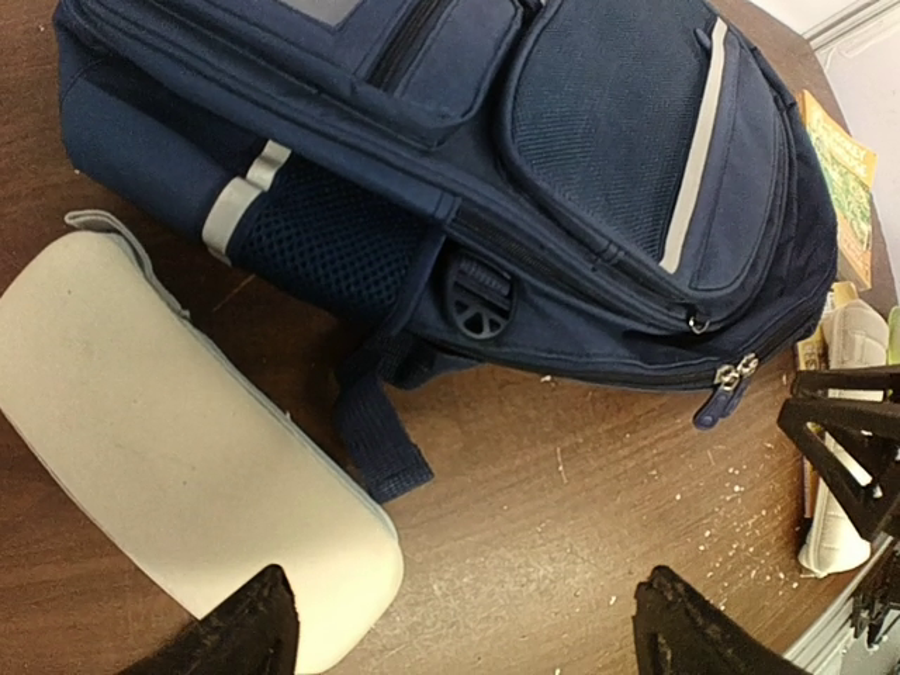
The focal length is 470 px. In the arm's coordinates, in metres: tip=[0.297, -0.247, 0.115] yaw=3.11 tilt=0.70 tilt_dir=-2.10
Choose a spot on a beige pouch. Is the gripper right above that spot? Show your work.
Beige pouch: at (194, 474)
Going straight down, the gripper lands at: (395, 536)
Gap right in the image ~ -0.066 m
Gap up in the image ~ 0.020 m
Image right, in the arm's axes = (cos(yaw), sin(yaw)) = (cos(3.11), sin(3.11)) = (-1.000, 0.032)
Image up, in the arm's axes = (-sin(yaw), cos(yaw)) = (-0.032, -1.000)
Move = gap right * image right + gap up * image up = -0.066 * (-1.000, 0.032) + 0.020 * (-0.032, -1.000) = (0.065, -0.022) m
Goal = tip + move = (0.297, -0.247) + (0.065, -0.022) = (0.362, -0.269) m
Distance to move = sqrt(0.065**2 + (-0.022)**2) = 0.069 m
Lined up (within 0.02 m)? 0.069 >= 0.02, so no
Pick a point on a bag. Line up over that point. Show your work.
Bag: at (573, 189)
Going straight down, the gripper lands at: (395, 536)
Gap right in the image ~ 0.065 m
Gap up in the image ~ 0.132 m
Image right, in the arm's axes = (cos(yaw), sin(yaw)) = (cos(3.11), sin(3.11)) = (-1.000, 0.032)
Image up, in the arm's axes = (-sin(yaw), cos(yaw)) = (-0.032, -1.000)
Move = gap right * image right + gap up * image up = 0.065 * (-1.000, 0.032) + 0.132 * (-0.032, -1.000) = (-0.069, -0.130) m
Goal = tip + move = (0.297, -0.247) + (-0.069, -0.130) = (0.228, -0.377) m
Distance to move = sqrt((-0.069)**2 + (-0.130)**2) = 0.147 m
Lined up before the move (within 0.02 m)? 0.147 >= 0.02, so no
